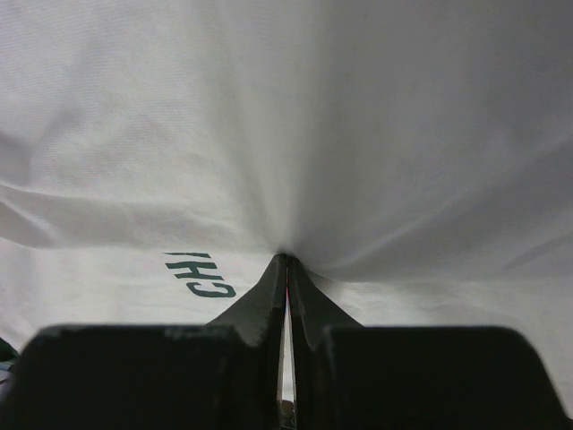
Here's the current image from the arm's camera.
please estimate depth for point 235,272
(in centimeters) Its depth is about 17.2 centimeters.
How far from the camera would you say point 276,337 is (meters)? 0.068 meters from the camera.
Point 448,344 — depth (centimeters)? 3.2 centimeters.
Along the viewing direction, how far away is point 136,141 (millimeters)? It's about 122 millimeters away.
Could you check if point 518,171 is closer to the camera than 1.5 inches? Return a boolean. False
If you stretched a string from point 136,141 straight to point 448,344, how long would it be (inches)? Roughly 4.7 inches.
